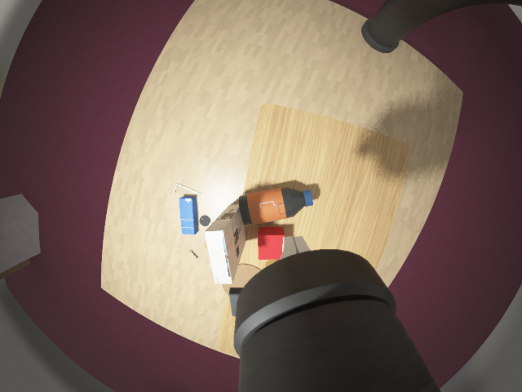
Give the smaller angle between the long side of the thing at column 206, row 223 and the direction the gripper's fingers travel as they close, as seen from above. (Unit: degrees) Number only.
40
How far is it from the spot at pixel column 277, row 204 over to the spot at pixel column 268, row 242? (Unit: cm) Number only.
7.3
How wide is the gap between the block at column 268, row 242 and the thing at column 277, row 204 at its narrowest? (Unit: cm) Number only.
1.6
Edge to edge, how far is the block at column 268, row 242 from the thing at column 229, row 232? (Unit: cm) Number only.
2.7
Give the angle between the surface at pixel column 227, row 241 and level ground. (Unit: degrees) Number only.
88
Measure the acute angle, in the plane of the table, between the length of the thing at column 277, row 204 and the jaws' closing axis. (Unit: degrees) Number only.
12
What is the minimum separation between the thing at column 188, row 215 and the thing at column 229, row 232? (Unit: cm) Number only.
6.8
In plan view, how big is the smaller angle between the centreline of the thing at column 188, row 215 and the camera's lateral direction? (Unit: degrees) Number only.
90
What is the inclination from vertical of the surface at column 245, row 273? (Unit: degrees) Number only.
90
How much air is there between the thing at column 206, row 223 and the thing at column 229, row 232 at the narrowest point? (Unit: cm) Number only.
2.9
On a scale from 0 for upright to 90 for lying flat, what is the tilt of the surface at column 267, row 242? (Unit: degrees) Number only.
90
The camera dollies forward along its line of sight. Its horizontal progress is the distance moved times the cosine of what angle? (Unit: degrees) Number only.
80
